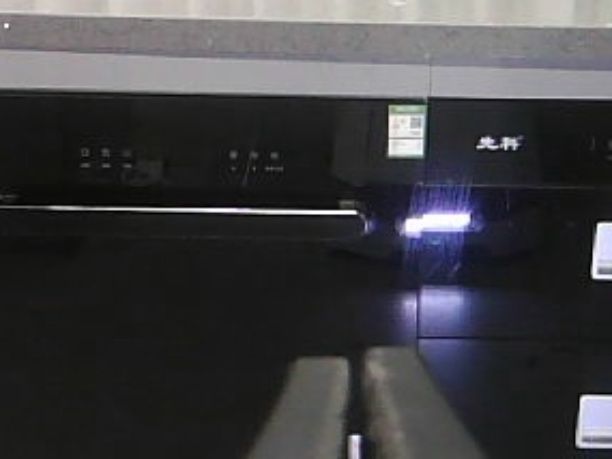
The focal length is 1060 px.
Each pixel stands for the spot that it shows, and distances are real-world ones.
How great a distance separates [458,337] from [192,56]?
18.96 inches

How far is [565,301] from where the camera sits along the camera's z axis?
1325mm

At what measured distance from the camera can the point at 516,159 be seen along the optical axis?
125.8 cm

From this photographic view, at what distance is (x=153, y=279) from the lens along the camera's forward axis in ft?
4.169

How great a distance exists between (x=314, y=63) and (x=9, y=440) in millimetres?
603

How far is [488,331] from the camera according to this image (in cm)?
134.3

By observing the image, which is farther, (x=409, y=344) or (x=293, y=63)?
(x=409, y=344)

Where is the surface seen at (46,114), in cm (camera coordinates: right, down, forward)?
(-30.0, -13.3, 124.5)

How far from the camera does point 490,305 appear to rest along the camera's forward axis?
1.329m

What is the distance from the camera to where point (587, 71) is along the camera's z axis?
3.978 feet

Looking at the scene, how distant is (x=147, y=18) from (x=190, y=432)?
51.6 cm

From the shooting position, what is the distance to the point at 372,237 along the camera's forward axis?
1.298 meters

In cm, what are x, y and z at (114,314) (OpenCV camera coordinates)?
(-22.6, 10.0, 128.9)

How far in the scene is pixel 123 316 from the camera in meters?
1.292

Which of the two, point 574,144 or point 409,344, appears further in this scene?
point 409,344

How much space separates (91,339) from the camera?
1307 mm

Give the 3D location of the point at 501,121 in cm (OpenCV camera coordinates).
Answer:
(22.9, -12.7, 124.1)

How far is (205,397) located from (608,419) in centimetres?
51.7

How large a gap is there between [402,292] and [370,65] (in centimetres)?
29.2

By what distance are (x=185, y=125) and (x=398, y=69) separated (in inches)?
10.10

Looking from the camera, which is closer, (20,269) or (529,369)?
(20,269)
